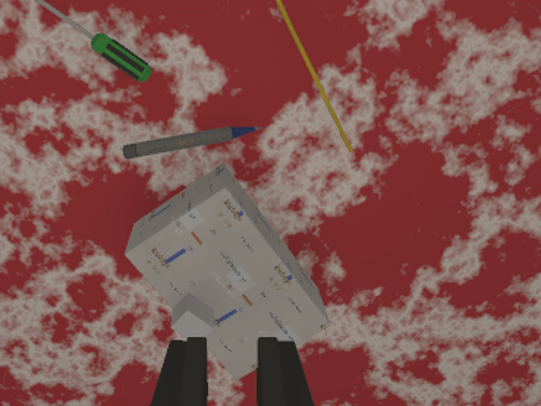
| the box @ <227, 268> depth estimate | 35.1 cm |
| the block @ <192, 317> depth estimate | 33.8 cm |
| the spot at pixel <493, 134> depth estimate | 38.6 cm |
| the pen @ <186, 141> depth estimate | 35.3 cm |
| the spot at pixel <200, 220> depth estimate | 33.4 cm |
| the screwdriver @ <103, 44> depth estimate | 31.8 cm |
